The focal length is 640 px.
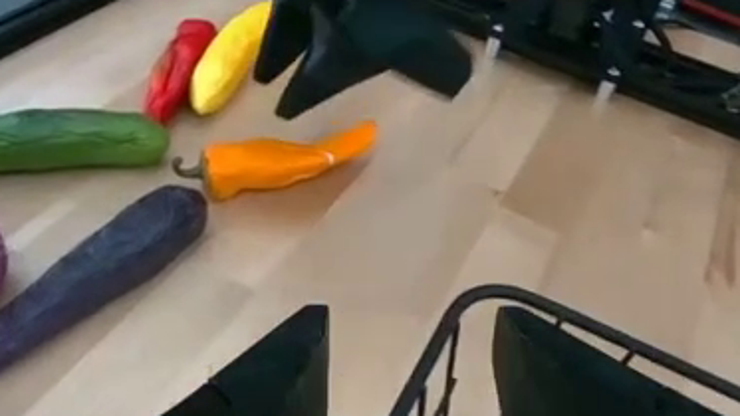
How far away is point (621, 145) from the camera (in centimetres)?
61.0

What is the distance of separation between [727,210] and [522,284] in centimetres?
22.8

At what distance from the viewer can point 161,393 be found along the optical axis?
346 millimetres

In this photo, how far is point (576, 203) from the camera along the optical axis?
53.3 centimetres

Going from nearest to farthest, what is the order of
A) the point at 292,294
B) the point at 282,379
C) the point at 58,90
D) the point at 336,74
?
the point at 282,379, the point at 336,74, the point at 292,294, the point at 58,90

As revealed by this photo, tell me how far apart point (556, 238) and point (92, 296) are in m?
0.331

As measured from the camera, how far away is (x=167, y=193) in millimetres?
397

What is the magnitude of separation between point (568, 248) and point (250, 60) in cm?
31.7

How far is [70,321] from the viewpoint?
13.82 inches

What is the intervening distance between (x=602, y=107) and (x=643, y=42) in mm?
110

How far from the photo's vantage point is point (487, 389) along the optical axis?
0.386 metres

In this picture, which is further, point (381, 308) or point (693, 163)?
point (693, 163)

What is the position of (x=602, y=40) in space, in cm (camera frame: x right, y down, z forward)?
(23.5, -17.0, 66.7)

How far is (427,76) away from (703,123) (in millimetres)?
405

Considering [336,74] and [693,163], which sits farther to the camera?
[693,163]

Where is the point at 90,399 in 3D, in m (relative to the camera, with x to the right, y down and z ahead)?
(-0.151, 0.103, 0.335)

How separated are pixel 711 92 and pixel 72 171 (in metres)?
0.608

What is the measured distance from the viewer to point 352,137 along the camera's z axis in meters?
0.494

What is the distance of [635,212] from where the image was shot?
535 mm

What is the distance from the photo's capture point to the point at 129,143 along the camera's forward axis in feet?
1.510

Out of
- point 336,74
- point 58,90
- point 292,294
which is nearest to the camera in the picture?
point 336,74

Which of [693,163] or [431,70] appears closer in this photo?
[431,70]

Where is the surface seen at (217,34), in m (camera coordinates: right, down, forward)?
(-0.137, -0.154, 0.575)
